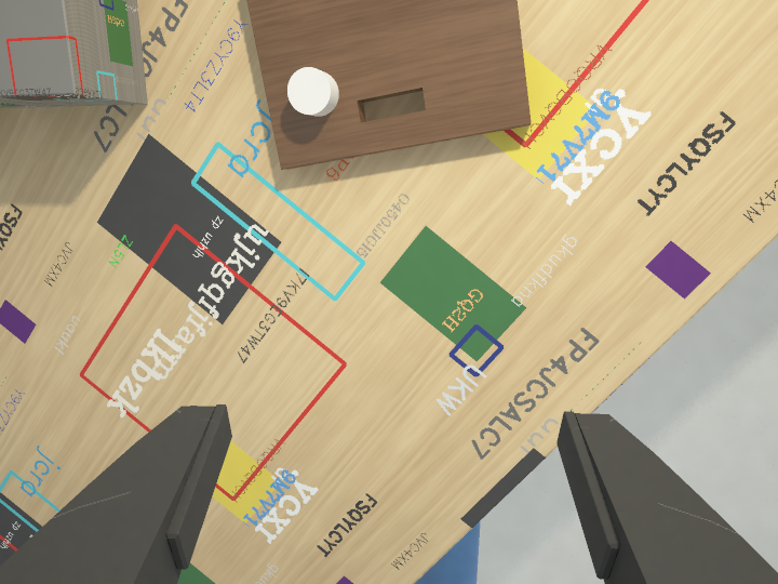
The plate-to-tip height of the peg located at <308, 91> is 2 cm.
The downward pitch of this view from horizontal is 73 degrees.
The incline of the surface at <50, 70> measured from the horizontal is 0 degrees.
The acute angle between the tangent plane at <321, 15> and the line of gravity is 90 degrees.
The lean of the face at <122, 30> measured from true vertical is 0 degrees.
